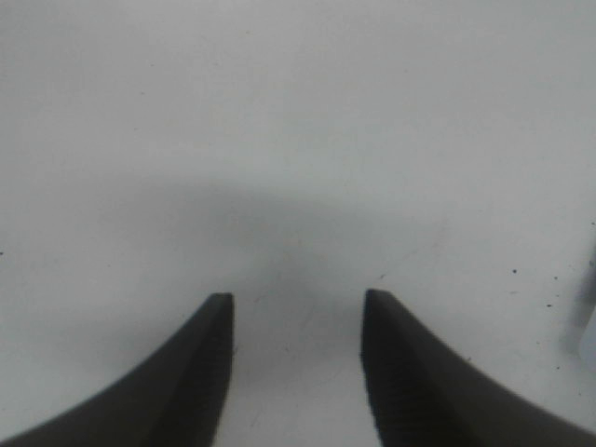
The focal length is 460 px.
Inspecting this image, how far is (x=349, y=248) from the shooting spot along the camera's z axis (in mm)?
228

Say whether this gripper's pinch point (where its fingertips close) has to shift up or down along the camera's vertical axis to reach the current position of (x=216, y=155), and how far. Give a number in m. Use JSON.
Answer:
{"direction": "up", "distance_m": 0.053}

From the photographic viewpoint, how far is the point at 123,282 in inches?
8.28

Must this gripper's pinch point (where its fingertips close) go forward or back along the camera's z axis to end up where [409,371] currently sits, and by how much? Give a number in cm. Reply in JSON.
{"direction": "back", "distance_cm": 3.7}

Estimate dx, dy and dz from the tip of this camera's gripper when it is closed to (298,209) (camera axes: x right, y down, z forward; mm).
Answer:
(0, -29, 97)

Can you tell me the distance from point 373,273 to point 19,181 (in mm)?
165

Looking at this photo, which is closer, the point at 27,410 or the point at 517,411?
the point at 517,411

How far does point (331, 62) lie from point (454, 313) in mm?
148

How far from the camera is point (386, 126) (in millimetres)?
214

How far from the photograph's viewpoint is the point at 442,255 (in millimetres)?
241

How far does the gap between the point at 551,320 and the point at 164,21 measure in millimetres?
255

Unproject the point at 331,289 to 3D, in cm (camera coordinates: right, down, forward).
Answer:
(1.7, 4.2, 23.2)

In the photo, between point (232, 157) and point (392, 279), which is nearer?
point (232, 157)

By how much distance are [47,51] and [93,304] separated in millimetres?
108

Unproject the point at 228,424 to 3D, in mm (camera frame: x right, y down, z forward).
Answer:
(-36, 113, 241)

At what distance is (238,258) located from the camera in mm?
218

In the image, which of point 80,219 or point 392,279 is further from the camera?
point 392,279

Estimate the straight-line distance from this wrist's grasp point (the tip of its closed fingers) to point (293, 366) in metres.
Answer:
0.131

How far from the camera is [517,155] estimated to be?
0.233m

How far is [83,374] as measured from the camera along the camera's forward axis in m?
0.218

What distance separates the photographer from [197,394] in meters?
0.081

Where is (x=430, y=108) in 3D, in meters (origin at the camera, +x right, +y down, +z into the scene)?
(0.062, -0.045, 0.216)

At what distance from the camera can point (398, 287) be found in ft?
0.789

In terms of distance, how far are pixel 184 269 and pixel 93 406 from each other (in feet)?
0.479

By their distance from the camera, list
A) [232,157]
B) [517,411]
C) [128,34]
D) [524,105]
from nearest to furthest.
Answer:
[517,411], [128,34], [232,157], [524,105]

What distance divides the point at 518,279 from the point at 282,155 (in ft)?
0.490

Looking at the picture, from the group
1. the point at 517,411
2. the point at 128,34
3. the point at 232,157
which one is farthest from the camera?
the point at 232,157
